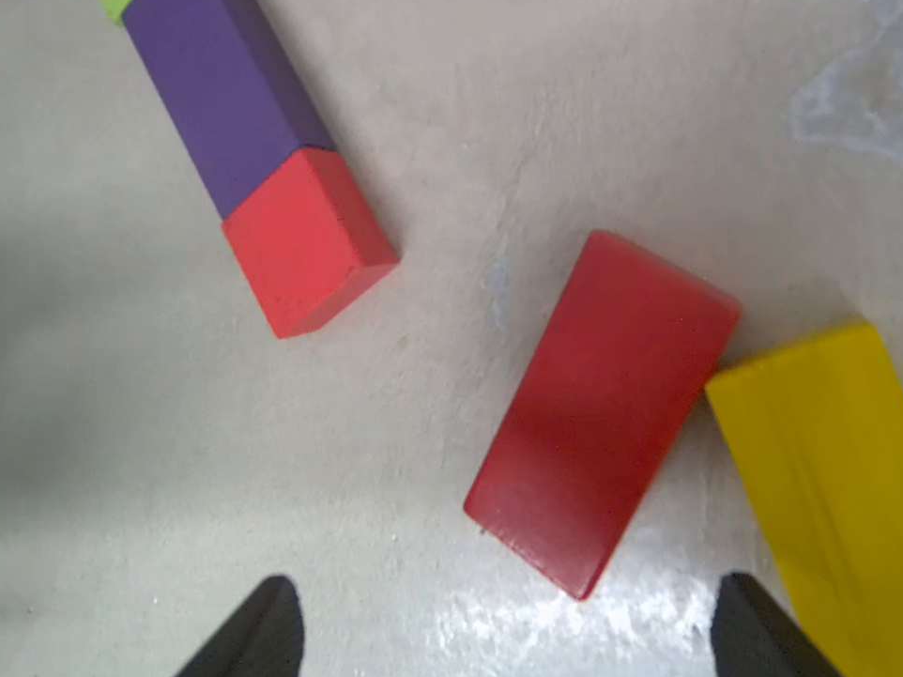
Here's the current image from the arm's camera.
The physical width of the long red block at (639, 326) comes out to 30 mm.
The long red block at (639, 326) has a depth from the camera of 117 mm.
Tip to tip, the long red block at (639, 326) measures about 61 mm.
